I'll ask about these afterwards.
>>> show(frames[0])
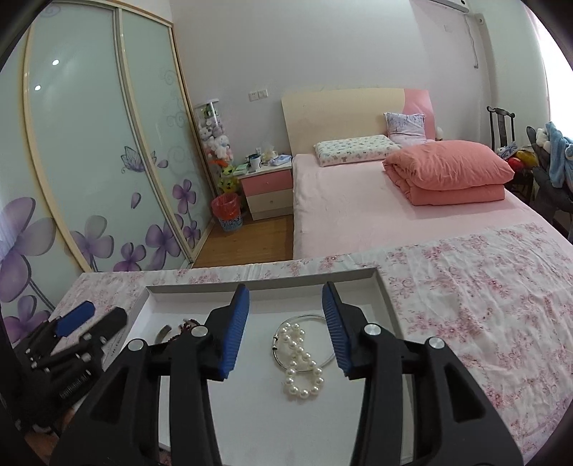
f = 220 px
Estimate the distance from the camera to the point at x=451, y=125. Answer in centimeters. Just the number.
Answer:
169.5
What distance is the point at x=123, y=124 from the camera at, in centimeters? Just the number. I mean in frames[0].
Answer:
98.5
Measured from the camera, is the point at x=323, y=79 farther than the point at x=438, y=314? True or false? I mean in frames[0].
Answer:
True
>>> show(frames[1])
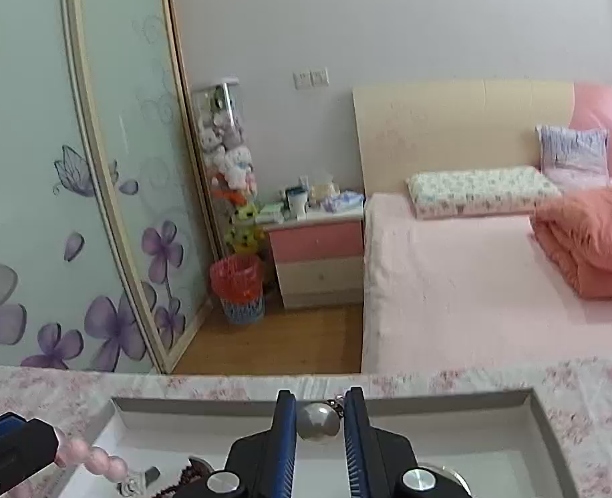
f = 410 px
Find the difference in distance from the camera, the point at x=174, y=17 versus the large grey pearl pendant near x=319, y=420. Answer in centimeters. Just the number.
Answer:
183.4
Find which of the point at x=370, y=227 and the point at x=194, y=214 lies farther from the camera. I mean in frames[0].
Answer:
point at x=194, y=214
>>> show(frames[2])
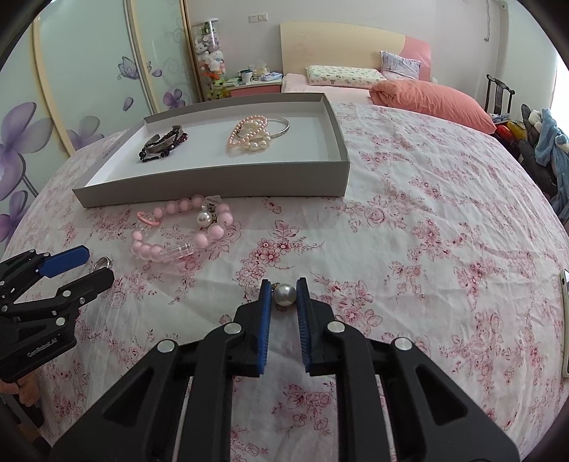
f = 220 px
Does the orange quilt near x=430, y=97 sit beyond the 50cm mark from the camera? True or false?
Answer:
True
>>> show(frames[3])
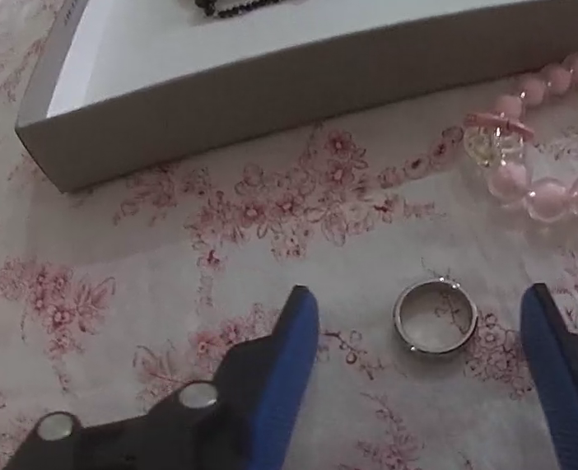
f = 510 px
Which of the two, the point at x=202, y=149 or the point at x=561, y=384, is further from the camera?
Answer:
point at x=202, y=149
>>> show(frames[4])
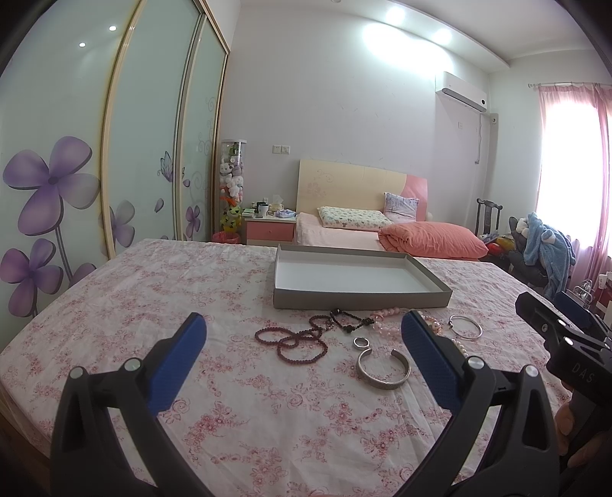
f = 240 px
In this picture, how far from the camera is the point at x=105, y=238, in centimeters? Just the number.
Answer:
70.8
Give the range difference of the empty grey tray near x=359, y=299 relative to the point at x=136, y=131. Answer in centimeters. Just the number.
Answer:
-50.3
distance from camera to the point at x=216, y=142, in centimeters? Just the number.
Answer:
210.7
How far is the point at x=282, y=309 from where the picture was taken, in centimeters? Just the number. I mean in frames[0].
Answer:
25.1
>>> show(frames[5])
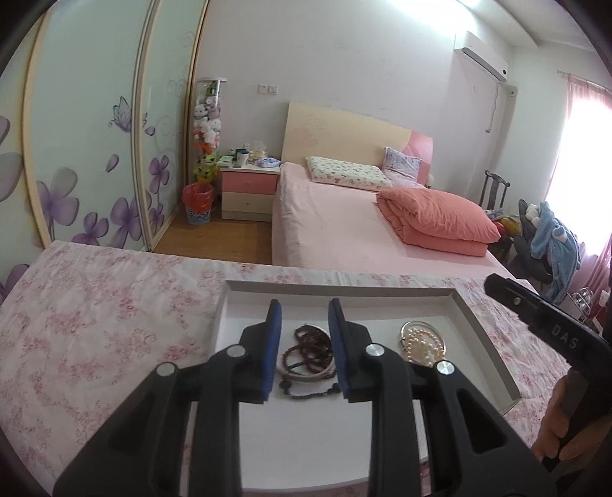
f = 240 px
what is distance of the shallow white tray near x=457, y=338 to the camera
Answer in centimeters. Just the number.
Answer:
26.1
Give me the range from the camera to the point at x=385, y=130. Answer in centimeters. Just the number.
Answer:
188.1
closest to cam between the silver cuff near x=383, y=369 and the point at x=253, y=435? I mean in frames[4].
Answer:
point at x=253, y=435
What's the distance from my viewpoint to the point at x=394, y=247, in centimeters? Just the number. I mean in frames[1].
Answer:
143.1
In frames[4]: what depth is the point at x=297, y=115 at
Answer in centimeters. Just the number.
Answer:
211.8
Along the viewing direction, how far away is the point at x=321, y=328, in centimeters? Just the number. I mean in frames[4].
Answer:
30.9
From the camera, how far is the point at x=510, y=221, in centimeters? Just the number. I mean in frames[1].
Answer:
148.5
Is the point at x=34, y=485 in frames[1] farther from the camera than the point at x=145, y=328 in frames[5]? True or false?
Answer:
True
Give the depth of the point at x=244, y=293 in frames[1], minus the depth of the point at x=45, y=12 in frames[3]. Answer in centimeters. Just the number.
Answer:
163.9
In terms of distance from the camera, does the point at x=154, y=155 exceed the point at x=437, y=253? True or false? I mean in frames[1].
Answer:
True
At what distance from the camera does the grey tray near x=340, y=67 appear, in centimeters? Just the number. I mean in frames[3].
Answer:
15.2
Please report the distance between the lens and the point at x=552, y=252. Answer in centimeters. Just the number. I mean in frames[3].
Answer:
12.7
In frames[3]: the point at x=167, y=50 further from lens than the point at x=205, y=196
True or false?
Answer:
True
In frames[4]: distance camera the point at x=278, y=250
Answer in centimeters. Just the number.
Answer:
51.2
